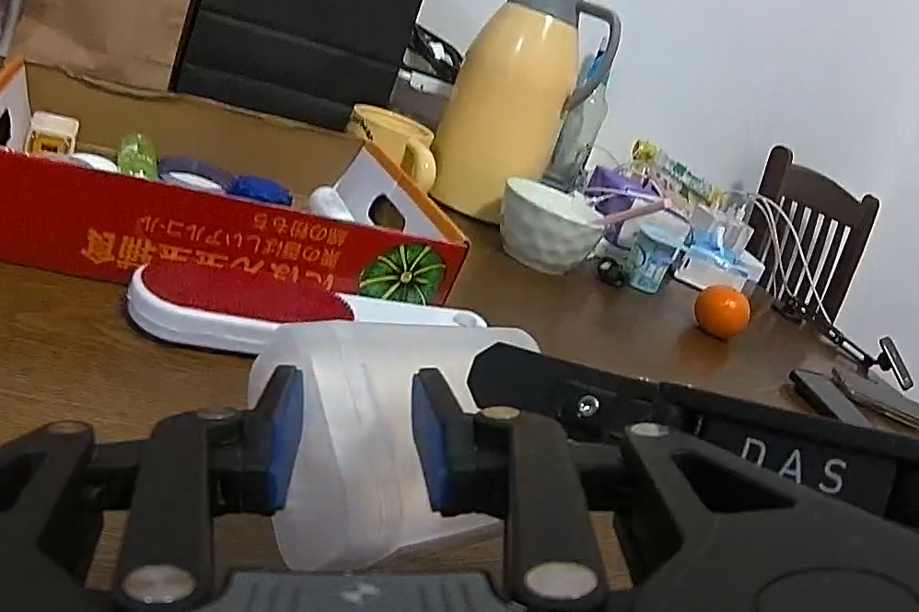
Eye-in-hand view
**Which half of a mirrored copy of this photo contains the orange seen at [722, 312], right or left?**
Left.

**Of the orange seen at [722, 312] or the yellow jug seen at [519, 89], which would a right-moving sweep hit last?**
The orange.

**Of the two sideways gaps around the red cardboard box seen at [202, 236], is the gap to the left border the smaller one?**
Yes.

